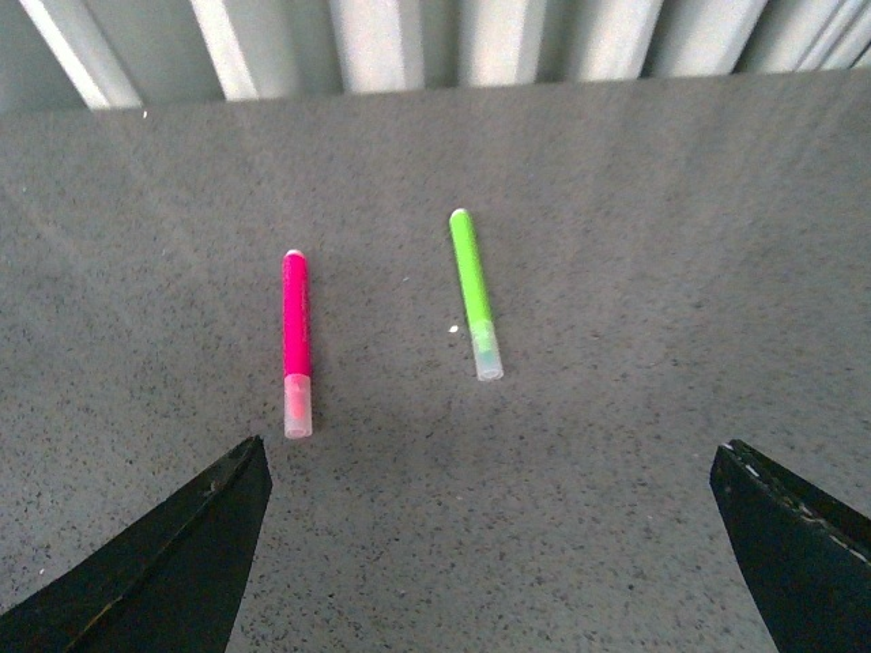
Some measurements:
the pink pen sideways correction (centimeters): 9.1 left
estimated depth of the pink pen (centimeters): 32.3
